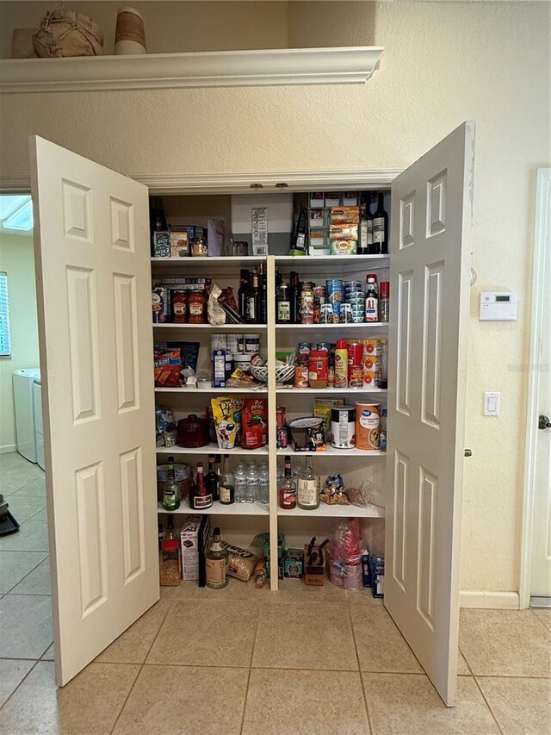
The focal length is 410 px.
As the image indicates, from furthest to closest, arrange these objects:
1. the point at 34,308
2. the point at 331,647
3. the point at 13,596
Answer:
the point at 34,308
the point at 13,596
the point at 331,647

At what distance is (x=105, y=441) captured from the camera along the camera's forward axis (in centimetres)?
174

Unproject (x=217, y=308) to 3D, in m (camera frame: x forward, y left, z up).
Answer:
(2.11, 0.30, 0.30)

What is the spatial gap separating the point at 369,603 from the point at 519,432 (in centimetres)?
113

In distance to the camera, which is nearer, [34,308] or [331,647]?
[331,647]

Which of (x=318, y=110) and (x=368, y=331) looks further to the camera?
(x=368, y=331)

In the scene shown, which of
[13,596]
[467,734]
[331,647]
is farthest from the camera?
[13,596]

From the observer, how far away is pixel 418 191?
1646mm

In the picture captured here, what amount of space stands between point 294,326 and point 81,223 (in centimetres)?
102

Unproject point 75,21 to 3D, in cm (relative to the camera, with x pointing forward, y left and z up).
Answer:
(186, 90, 156)

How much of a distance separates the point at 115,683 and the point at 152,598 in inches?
18.0

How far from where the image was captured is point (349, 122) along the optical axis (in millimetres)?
1881

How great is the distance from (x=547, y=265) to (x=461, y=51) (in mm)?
1029

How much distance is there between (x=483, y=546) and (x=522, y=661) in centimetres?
46

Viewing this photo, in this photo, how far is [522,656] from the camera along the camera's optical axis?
5.78 ft

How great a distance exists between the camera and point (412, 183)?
169 centimetres

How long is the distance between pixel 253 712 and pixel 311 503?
0.91 metres

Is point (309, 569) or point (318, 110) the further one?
point (309, 569)

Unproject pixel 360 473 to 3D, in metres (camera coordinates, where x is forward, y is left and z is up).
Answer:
(2.38, -0.49, -0.61)

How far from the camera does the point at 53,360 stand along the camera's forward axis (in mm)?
1501

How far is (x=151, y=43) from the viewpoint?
2.11 metres

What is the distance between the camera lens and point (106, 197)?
171 centimetres

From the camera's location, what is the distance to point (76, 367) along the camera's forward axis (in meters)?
1.60
